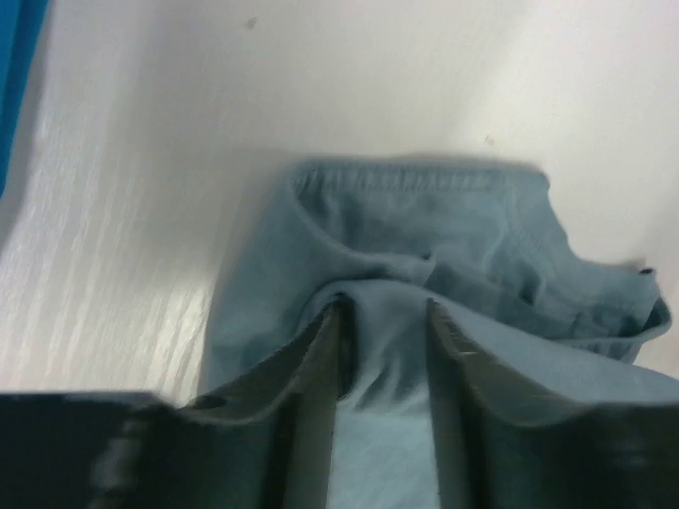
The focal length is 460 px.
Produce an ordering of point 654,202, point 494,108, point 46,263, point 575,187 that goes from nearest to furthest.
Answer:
1. point 46,263
2. point 494,108
3. point 575,187
4. point 654,202

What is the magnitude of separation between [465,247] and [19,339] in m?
0.159

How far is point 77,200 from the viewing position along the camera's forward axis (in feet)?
0.440

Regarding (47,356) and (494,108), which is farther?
(494,108)

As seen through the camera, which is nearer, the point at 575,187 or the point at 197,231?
the point at 197,231

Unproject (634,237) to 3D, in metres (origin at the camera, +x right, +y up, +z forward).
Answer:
(0.184, 0.011, 0.266)

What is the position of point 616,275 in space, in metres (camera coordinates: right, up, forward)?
(0.168, -0.013, 0.261)

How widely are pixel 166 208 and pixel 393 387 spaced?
9.9 cm

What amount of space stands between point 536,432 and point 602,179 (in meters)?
0.233

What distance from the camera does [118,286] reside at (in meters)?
0.147

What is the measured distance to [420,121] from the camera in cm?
17.1

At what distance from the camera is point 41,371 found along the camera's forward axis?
0.148 metres

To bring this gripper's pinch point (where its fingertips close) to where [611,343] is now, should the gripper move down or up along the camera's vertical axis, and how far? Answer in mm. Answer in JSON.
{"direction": "down", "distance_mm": 37}

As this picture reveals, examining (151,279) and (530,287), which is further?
(530,287)

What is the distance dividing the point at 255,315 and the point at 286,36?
9.1cm

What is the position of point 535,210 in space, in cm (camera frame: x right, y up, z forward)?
(9.2, 2.1, 20.8)

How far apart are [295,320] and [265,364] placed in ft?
0.241

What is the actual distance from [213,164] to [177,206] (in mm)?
17

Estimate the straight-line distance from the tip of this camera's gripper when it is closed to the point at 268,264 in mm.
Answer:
43

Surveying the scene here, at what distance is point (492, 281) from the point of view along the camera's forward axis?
21.3 centimetres

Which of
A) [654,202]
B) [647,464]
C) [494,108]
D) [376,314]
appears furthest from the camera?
[654,202]

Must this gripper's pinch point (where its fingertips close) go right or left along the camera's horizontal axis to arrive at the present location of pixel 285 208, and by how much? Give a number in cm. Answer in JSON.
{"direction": "left", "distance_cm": 3.2}

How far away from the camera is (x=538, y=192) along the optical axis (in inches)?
8.12

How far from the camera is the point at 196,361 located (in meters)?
0.169

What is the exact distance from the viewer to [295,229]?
157 millimetres

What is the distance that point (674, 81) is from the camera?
0.748ft

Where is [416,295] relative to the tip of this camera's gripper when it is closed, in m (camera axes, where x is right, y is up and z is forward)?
(0.015, 0.003, 0.024)
